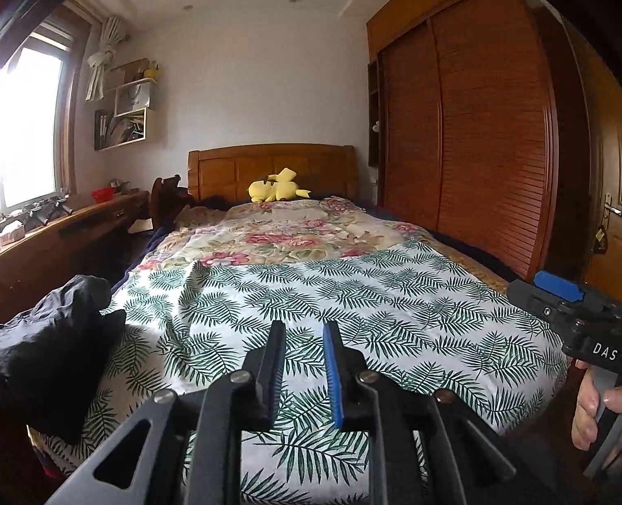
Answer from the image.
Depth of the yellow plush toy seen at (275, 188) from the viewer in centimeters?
191cm
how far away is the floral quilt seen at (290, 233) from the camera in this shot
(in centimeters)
135cm
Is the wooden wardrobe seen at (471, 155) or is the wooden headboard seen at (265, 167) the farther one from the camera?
the wooden headboard
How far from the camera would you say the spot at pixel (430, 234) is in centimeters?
107cm
